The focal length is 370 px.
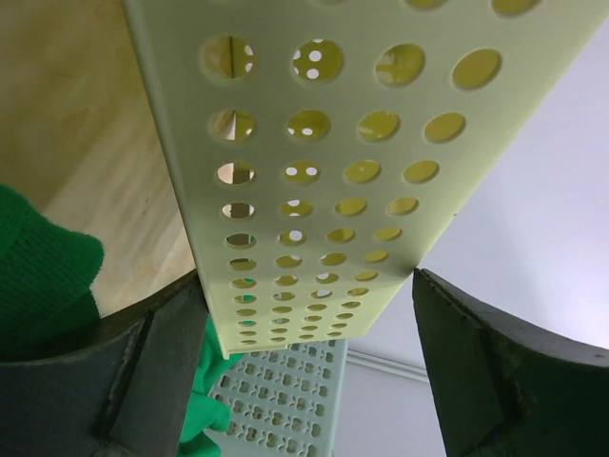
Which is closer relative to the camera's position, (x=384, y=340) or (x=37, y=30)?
(x=37, y=30)

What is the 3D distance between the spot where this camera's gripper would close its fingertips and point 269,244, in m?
0.044

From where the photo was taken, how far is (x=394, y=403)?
941 millimetres

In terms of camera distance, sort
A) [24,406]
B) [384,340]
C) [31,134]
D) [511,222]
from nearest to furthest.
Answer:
[24,406] < [31,134] < [511,222] < [384,340]

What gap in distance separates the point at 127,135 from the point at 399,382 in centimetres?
96.9

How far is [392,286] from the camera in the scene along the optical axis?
0.474ft

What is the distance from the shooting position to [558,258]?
499 mm

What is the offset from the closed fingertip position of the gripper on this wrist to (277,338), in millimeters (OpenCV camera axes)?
(-16, 34, 30)

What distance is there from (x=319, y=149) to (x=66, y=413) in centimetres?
6.8

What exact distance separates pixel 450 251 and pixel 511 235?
0.084 m

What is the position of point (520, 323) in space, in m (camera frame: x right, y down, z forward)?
(0.051, 0.023, 0.089)

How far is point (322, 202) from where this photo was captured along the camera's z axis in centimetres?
9.6

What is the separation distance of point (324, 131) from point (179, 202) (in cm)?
4.0

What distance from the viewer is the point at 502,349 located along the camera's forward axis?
0.255 feet

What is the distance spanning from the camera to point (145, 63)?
6.1 centimetres

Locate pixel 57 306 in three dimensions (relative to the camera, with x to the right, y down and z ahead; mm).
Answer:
(-54, 17, 79)

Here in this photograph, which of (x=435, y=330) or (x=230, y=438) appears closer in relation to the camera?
(x=435, y=330)

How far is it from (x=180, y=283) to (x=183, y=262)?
171 millimetres

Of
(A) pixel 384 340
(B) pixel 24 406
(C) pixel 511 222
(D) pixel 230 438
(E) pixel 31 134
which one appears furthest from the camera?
(A) pixel 384 340

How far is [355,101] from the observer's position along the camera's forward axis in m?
0.072

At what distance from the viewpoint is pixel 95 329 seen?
0.279 ft

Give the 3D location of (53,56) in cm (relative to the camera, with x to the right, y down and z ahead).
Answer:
(-8.2, -5.5, 11.8)

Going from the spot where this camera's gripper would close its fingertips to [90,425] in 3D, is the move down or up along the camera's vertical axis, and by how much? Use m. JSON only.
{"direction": "down", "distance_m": 0.018}

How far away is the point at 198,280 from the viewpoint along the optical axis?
0.132 meters

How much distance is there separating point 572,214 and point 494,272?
0.507 ft

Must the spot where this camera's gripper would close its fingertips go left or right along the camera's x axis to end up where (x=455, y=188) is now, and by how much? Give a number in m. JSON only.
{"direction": "right", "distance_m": 0.037}

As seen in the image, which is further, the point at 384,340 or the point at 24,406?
the point at 384,340
